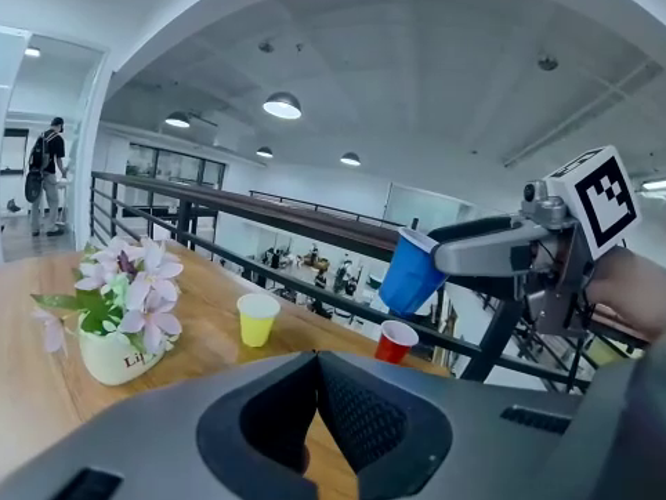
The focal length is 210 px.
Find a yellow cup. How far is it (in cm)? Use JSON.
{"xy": [259, 310], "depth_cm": 35.0}
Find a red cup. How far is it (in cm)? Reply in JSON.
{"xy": [397, 336], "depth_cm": 37.1}
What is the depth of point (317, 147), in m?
5.591
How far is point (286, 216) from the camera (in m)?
0.630
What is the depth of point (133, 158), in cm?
387.7
